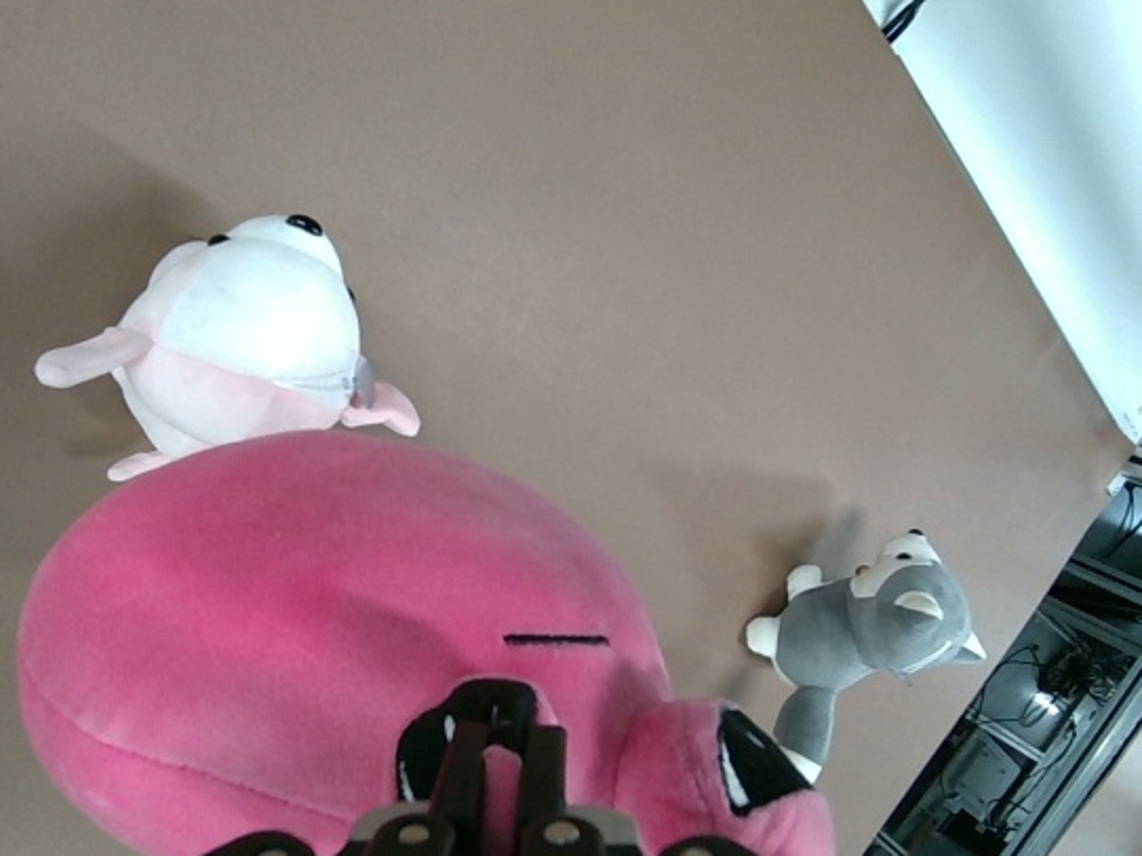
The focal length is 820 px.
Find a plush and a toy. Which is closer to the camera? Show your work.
Plush: at (253, 633), depth ≈ 18.3 cm
Toy: at (896, 620), depth ≈ 72.0 cm
Comparison: 18.3 < 72.0
Closer: plush
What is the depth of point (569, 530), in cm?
21.8
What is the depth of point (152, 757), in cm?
16.9
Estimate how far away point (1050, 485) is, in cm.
102.4
